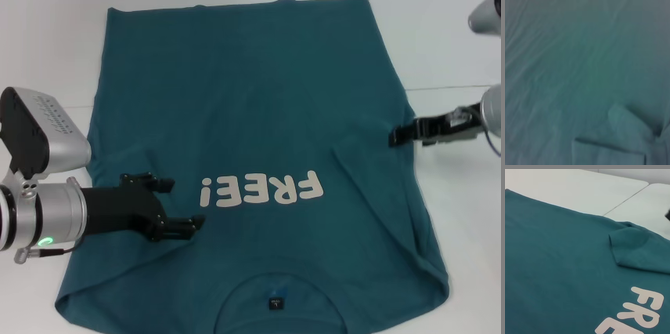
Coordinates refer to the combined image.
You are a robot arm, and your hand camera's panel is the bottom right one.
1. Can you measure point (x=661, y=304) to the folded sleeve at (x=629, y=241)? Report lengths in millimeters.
Just about 159 mm.
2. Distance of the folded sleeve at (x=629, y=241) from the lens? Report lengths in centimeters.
47.9 cm from the camera.
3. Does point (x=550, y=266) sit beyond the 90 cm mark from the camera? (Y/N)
N.
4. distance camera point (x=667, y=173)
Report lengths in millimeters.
770 mm, roughly.
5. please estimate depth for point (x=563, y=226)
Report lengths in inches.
Roughly 21.2 in from the viewpoint.
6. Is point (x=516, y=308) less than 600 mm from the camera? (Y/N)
Y.
